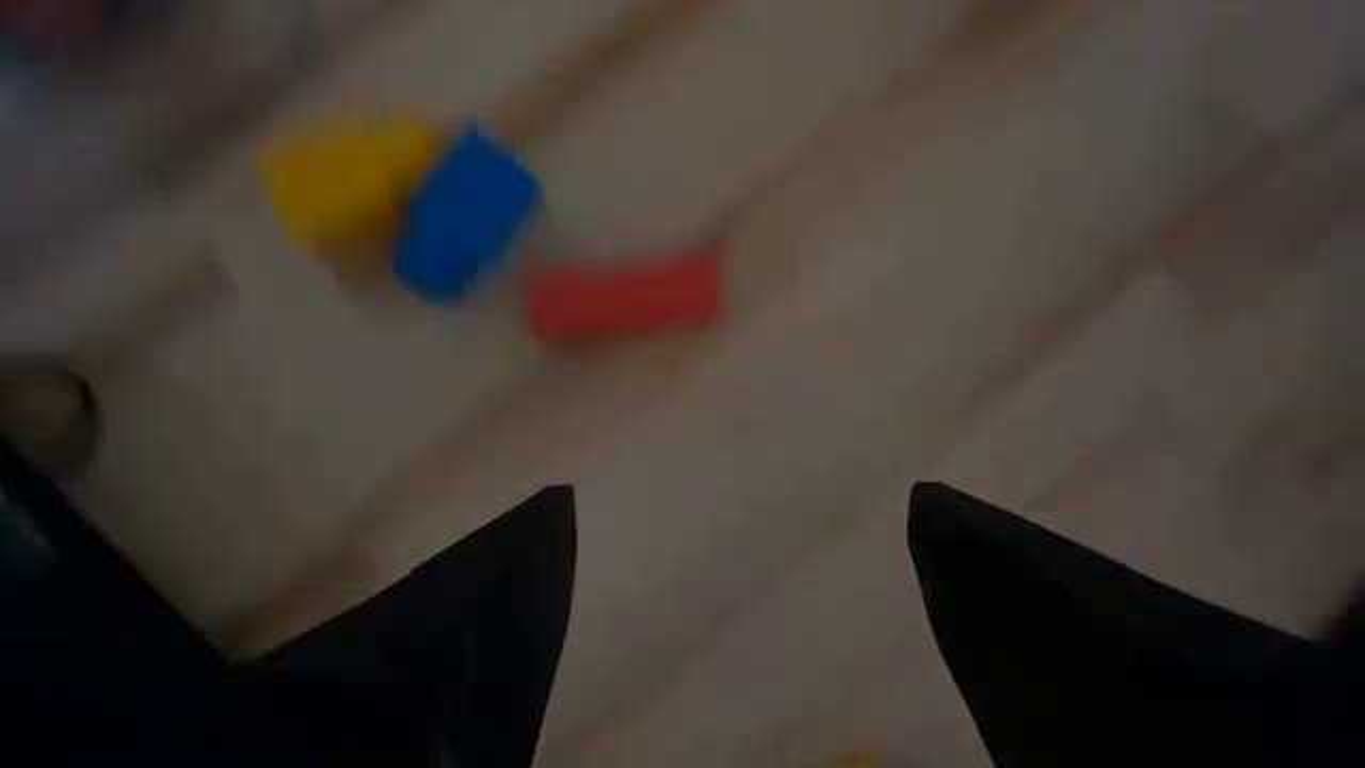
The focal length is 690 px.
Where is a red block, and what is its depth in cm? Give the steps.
Position in the image: (593, 301)
Edge pixels: (527, 307), (722, 287)
Apparent size = √((722 - 527)² + (307 - 287)²) = 196 px
Physical size ≈ 7.6 cm
Distance from the camera = focal length × physical size / apparent size = 690 × 7.6 / 196 = 26.8 cm
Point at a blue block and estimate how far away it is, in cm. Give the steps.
Position in the image: (476, 201)
Edge pixels: (411, 288), (512, 154)
Apparent size = √((512 - 411)² + (288 - 154)²) = 168 px
Physical size ≈ 6.0 cm
Distance from the camera = focal length × physical size / apparent size = 690 × 6.0 / 168 = 24.6 cm
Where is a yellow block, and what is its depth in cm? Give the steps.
Position in the image: (344, 171)
Edge pixels: (270, 194), (422, 173)
Apparent size = √((422 - 270)² + (194 - 173)²) = 153 px
Physical size ≈ 5.1 cm
Distance from the camera = focal length × physical size / apparent size = 690 × 5.1 / 153 = 23.0 cm
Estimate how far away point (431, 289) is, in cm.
24.7
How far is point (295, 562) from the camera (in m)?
0.274
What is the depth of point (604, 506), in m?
0.288
